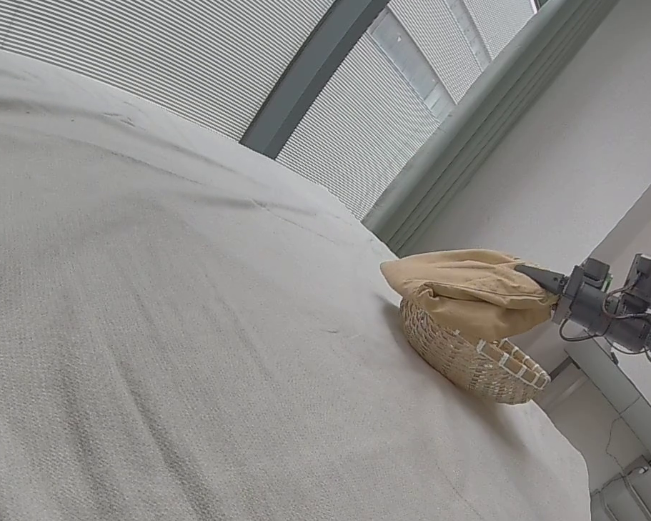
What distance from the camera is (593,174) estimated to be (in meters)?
1.75

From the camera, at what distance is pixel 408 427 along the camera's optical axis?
330 millimetres

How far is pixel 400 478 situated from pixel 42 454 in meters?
0.25

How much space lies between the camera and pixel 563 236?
177.9 cm

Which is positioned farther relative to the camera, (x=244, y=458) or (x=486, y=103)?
(x=486, y=103)

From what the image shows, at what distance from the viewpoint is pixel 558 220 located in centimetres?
180.6

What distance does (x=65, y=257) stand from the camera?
22.8cm

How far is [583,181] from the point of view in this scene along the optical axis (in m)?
1.77

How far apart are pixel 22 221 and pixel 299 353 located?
0.818ft

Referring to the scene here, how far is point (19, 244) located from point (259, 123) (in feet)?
4.39

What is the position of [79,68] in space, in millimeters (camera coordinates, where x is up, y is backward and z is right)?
(610, -946, -685)

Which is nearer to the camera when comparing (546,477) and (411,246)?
(546,477)

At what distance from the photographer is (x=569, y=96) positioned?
6.135 feet

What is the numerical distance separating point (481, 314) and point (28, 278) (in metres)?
0.48

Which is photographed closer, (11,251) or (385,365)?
(11,251)

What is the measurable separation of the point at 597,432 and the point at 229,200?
2.57 meters

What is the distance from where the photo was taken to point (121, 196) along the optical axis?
35.2 centimetres

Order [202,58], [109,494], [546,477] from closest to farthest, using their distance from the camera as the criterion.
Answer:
[109,494], [546,477], [202,58]

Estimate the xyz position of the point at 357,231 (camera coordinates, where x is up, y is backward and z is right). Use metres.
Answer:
(0.089, -1.168, 0.098)

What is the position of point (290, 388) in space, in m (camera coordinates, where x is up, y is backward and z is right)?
(-0.095, -0.267, -0.026)

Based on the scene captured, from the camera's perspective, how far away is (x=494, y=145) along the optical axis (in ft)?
6.55

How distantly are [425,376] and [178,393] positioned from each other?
1.184 ft

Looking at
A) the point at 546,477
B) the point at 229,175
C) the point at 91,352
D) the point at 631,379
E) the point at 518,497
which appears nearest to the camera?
the point at 91,352
